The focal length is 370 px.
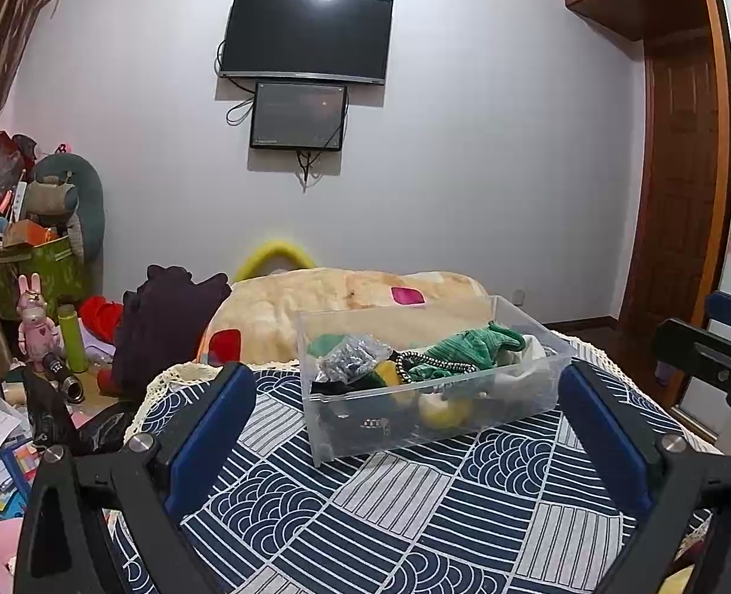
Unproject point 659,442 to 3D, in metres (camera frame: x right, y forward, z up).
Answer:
(0.066, 0.059, -0.036)

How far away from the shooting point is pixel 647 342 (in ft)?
6.01

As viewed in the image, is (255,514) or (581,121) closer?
(255,514)

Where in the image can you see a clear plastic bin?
(347,426)

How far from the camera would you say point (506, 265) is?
1884 mm

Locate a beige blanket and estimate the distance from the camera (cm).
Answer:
[347,293], 88.4 cm

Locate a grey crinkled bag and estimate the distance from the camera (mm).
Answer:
[347, 355], 316 mm

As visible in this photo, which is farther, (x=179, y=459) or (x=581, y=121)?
(x=581, y=121)

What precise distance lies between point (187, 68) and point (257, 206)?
0.74 meters

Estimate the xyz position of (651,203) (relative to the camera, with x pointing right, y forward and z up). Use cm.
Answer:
(178.9, 173.7, 55.7)

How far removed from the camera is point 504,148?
1.65 metres

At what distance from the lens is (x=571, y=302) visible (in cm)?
207.6

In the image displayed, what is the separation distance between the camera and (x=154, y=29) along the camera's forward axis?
1146 mm

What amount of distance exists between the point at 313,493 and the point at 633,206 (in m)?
2.52

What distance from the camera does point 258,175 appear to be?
1.50 m

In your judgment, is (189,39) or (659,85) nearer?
(189,39)

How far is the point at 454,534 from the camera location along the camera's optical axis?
0.726 ft

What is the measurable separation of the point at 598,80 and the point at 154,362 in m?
2.50

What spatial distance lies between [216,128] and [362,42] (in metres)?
0.74

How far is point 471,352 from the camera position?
32.4 centimetres
